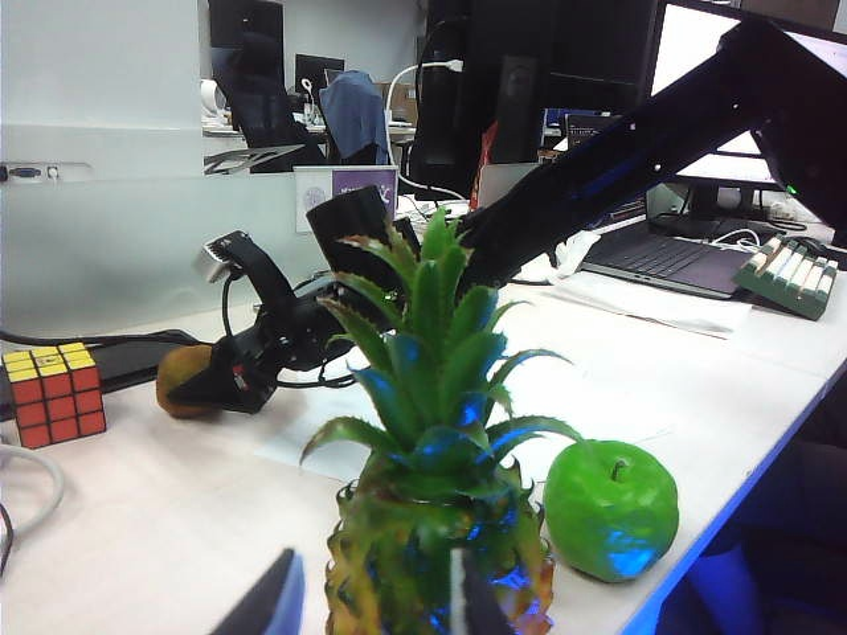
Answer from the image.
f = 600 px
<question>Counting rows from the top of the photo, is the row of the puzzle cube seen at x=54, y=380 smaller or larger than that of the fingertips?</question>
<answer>smaller</answer>
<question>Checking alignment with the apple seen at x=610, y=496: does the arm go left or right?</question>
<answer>right</answer>
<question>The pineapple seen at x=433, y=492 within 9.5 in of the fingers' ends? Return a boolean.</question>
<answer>true</answer>
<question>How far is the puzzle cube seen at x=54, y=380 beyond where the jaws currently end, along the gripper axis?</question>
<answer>11.7 in</answer>
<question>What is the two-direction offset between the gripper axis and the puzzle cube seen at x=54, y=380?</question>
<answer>left: 10.7 in, then down: 6.8 in</answer>
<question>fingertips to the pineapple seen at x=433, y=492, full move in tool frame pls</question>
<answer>right: 0.3 in, then down: 3.4 in, then forward: 3.9 in</answer>
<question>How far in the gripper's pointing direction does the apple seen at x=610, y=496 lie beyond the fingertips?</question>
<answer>7.2 in</answer>
